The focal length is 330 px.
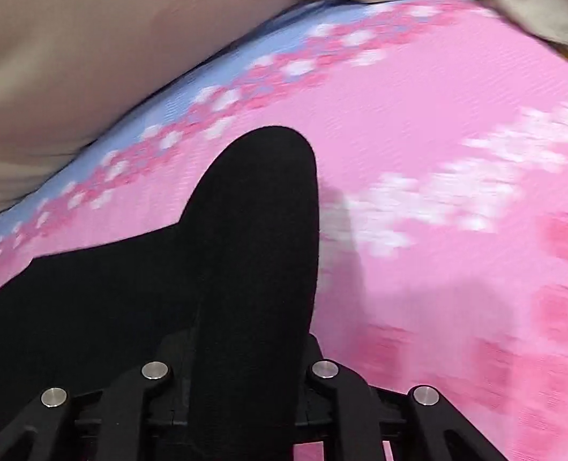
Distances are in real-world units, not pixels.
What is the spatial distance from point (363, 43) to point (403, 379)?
0.371 metres

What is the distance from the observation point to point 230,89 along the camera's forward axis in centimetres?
41.5

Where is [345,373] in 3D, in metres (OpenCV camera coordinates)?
(0.017, 0.037, 0.079)

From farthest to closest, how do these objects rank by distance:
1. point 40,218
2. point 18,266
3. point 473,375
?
point 40,218 > point 18,266 > point 473,375

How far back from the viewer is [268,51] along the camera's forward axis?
428mm

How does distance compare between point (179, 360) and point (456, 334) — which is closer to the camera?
point (179, 360)

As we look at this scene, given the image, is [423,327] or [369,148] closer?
[423,327]

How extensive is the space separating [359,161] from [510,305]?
6.10 inches

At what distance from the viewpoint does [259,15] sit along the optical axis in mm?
420

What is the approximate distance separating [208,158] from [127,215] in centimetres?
11.5

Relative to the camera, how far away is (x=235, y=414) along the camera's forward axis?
0.066 meters

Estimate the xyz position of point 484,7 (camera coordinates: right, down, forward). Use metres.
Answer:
(0.284, -0.293, 0.312)

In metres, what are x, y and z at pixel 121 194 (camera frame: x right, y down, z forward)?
(-0.207, -0.046, 0.388)

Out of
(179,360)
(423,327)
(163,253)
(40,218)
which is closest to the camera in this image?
(179,360)

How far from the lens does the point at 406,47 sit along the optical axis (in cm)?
32.0

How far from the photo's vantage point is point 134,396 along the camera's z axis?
6.5cm

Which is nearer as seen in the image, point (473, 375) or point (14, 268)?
point (473, 375)

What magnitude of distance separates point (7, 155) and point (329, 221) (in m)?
0.618

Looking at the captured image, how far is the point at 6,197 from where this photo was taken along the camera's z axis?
565 millimetres

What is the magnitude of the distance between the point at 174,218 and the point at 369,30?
34.0 centimetres

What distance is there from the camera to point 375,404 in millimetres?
67

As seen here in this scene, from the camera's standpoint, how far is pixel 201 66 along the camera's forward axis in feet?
1.589

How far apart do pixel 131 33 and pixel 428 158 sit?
389 mm
